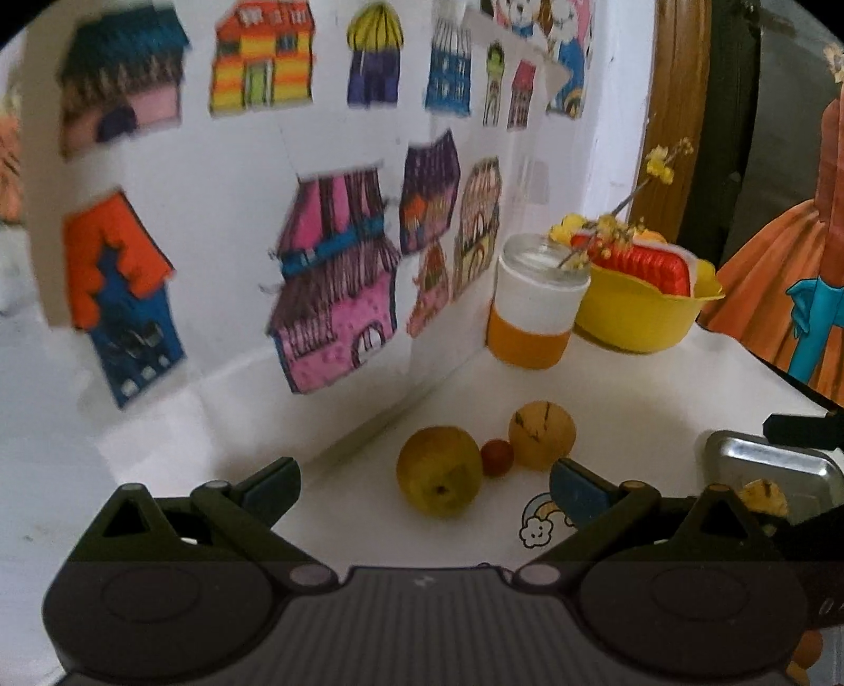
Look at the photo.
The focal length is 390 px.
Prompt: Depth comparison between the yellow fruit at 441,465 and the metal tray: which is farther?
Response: the metal tray

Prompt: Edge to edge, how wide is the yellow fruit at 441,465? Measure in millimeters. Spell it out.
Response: fifty millimetres

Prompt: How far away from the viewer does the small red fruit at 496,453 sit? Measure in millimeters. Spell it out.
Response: two hundred fifty-seven millimetres

